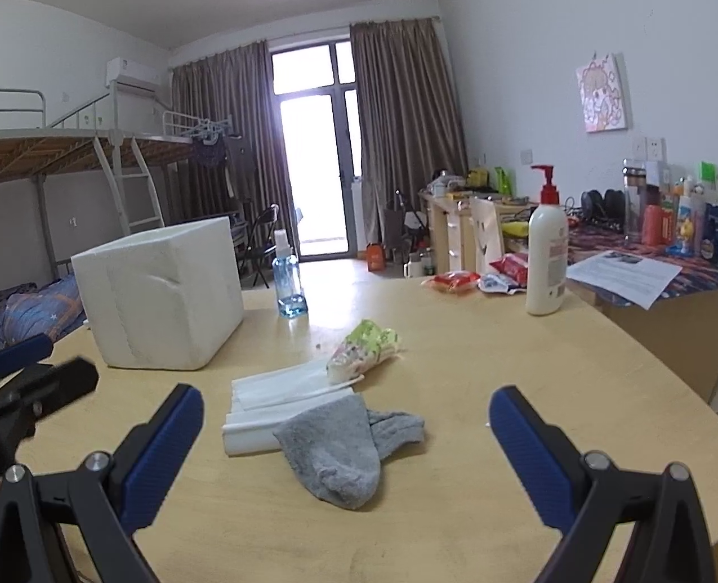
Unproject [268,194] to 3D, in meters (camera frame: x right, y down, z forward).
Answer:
(-0.994, -1.072, 3.642)

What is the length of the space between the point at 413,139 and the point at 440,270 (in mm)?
1599

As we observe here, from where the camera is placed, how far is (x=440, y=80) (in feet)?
10.18

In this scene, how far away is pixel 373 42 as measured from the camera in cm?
302.1

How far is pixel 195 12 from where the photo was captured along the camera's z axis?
96.72 inches

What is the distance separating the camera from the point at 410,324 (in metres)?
0.44

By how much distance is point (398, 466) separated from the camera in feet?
0.71

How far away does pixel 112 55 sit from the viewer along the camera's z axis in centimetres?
221.5

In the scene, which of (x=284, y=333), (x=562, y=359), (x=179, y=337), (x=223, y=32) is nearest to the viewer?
(x=562, y=359)

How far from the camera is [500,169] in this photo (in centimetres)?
218.0

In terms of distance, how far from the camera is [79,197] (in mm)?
2169

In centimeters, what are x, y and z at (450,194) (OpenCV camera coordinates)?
(65.7, -68.4, 233.7)

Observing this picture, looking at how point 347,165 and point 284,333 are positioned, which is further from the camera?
point 347,165

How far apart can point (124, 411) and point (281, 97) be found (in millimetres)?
3976

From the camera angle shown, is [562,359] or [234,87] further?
[234,87]

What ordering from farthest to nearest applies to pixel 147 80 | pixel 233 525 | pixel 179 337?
pixel 147 80
pixel 179 337
pixel 233 525

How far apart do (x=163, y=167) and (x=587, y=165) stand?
406.7 centimetres

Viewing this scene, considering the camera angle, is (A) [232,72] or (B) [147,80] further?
(A) [232,72]

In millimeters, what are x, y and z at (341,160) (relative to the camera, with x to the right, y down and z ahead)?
(-186, -1453, 3632)

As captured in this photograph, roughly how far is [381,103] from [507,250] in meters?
2.99

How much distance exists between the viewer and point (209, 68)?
3.19m

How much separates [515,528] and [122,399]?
386 mm

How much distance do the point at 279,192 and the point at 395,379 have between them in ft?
11.93
